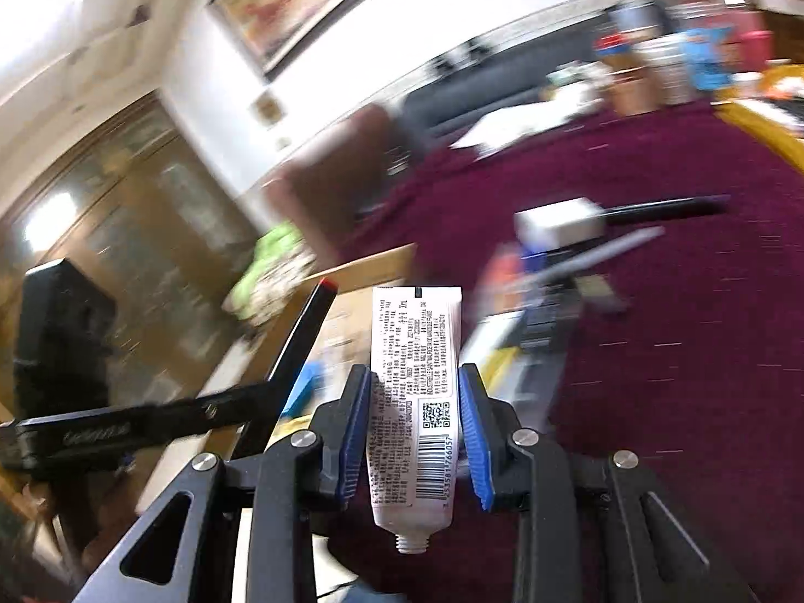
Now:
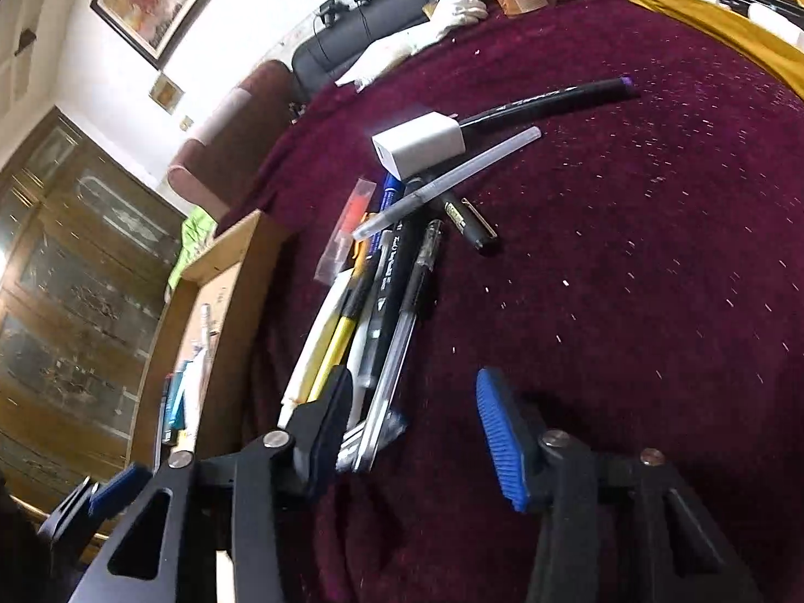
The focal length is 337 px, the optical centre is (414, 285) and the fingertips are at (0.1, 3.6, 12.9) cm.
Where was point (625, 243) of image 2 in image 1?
[712, 323]
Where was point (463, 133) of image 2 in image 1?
[604, 222]
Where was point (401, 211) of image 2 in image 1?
[550, 277]
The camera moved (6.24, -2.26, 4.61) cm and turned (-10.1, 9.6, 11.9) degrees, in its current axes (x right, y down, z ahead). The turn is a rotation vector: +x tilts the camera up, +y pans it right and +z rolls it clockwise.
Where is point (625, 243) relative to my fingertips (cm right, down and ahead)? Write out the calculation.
In image 1: (712, 323)
Lens distortion: large, but it has little effect on this depth
Without the rotation = (712, 323) rotated by (10.1, -9.6, -11.9) degrees = (622, 213)
Parallax in y = 213 - 243 = -30 px
Pixels from centre = 213 - 285 = -72 px
Depth = (focal length * move down - pixels from centre * move ahead) / parallax = (337 * (-2.26) - (-72) * 4.61) / (-30) = (-761.62 - (-331.92)) / (-30) = -429.7 / (-30) = 14.3 cm
Right of the camera ~ 10.6 cm
Down from the camera ~ -2.1 cm
Offset = (right, down, depth) - fingertips = (10.6, -2.1, 14.3) - (0.1, 3.6, 12.9) = (10.5, -5.7, 1.4) cm
Would closing now pinch that exact spot? no
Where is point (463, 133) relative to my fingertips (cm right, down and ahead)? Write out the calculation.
In image 1: (604, 222)
Lens distortion: too large to triangulate
Estimated depth ~ 23.5 cm
Right of the camera ~ 3.8 cm
Down from the camera ~ -11.5 cm
Offset = (right, down, depth) - fingertips = (3.8, -11.5, 23.5) - (0.1, 3.6, 12.9) = (3.7, -15.1, 10.6) cm
Would closing now pinch that exact spot? no
